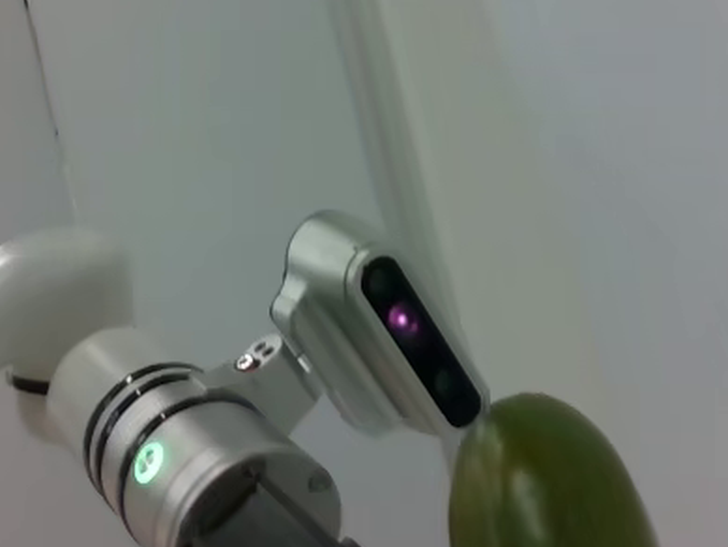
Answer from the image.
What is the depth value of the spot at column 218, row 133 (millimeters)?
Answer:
About 1190 mm.
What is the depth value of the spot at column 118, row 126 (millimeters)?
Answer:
About 1196 mm.
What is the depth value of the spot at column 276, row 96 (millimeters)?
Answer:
About 1193 mm.
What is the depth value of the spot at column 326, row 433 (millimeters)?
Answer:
About 1148 mm.
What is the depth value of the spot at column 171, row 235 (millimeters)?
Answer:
About 1178 mm.
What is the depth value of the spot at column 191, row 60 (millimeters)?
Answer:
About 1202 mm.
